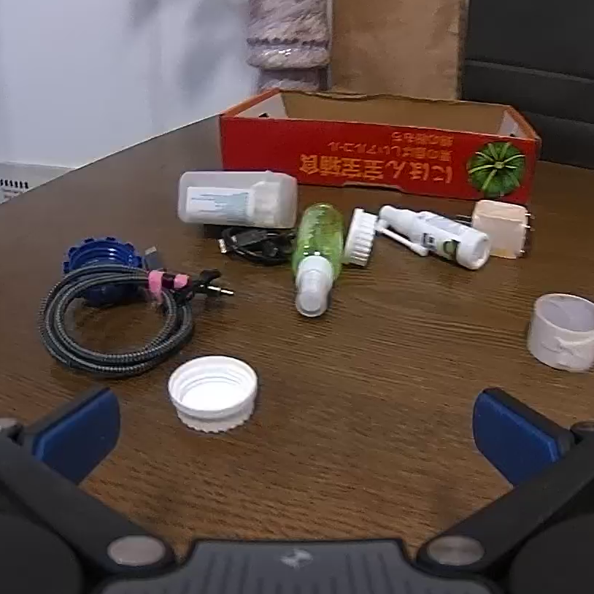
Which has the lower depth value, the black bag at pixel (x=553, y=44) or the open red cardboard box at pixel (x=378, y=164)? the open red cardboard box
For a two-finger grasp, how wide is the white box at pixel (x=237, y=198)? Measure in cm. about 4.1 cm
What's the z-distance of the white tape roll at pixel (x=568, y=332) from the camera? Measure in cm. about 26.9 cm
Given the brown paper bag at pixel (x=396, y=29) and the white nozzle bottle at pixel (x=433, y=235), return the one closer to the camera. the white nozzle bottle
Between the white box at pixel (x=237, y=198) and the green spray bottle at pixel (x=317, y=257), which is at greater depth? the white box
